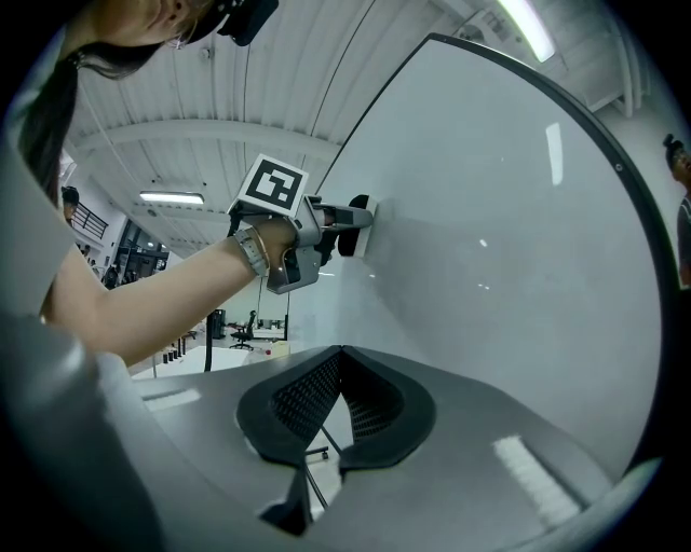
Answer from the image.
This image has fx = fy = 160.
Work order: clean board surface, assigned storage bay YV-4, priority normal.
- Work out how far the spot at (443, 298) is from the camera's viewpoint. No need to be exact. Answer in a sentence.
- The z-distance from the camera to the spot at (443, 298) is 138 mm.
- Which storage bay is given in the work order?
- Bay YV-4
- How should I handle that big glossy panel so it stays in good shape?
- Wipe it gently with something soft and avoid scraping it with hard or sharp edges.
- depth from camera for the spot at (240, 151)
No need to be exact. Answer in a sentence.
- From the viewpoint of this photo, the spot at (240, 151) is 1299 mm away.
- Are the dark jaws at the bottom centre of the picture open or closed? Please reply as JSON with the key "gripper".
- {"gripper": "open"}
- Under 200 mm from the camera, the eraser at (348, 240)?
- No.
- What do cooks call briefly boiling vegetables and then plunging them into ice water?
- Blanching
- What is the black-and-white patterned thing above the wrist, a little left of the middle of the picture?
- It is a square fiducial marker, mounted on the device worn on the hand.
